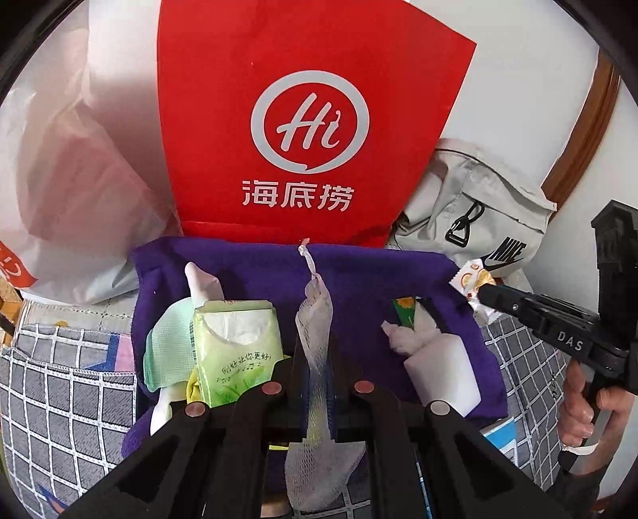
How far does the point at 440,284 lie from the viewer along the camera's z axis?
0.883 feet

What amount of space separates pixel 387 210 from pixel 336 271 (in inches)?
3.30

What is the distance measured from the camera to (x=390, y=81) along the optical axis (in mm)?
125

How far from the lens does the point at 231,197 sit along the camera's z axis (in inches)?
7.65

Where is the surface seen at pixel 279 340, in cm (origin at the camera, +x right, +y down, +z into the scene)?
(-2.3, 4.0, 15.4)

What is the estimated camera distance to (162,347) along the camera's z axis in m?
0.145

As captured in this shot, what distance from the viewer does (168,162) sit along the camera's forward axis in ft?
0.509

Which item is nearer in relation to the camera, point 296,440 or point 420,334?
point 296,440

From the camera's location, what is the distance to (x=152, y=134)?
201 millimetres

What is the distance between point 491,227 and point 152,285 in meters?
0.382

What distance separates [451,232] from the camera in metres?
0.266

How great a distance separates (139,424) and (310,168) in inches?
9.16

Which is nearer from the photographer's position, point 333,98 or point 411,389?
point 333,98

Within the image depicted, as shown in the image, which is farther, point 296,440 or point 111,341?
point 111,341

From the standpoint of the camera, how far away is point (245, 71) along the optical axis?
4.33 inches

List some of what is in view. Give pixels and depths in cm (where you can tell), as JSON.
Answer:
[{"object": "grey checked bed cover", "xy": [60, 399]}, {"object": "purple towel", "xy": [359, 280], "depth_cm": 27.0}, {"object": "translucent plastic bag", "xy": [72, 180]}, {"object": "white mesh net bag", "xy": [317, 319]}, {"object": "red Haidilao bag", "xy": [311, 120], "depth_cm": 14.7}, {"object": "pale green cloth", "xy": [168, 351], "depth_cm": 14.5}]

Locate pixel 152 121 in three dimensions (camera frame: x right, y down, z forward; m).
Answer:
(-0.184, -0.177, 0.189)

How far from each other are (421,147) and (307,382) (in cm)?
19.8
